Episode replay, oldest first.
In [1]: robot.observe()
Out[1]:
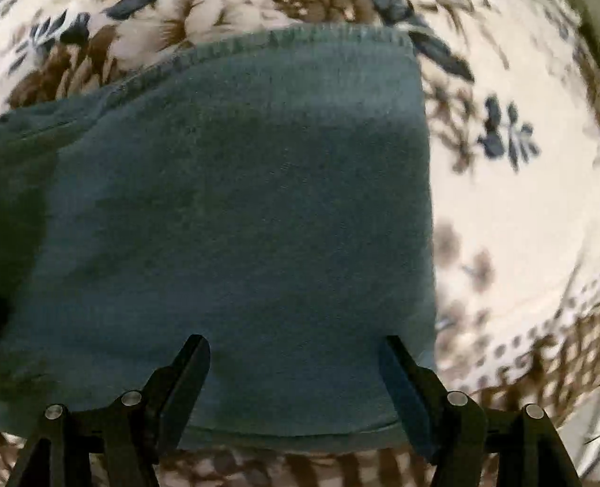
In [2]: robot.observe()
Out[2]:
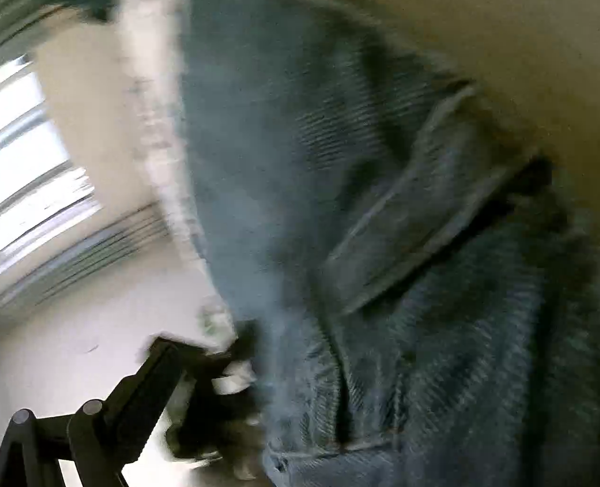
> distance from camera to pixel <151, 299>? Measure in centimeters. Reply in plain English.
I'd estimate 236.9 cm.
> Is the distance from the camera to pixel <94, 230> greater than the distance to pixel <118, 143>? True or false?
true
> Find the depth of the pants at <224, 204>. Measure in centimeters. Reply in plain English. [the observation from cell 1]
It's about 14.3 cm away.
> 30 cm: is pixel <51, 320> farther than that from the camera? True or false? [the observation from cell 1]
false
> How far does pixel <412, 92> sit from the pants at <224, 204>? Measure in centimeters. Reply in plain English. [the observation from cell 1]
Approximately 11.8 cm.
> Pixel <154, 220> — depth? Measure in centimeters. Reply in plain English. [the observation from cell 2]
Estimated at 223.7 cm.
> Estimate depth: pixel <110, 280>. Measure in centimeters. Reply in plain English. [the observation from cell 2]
Looks like 220.4 cm.
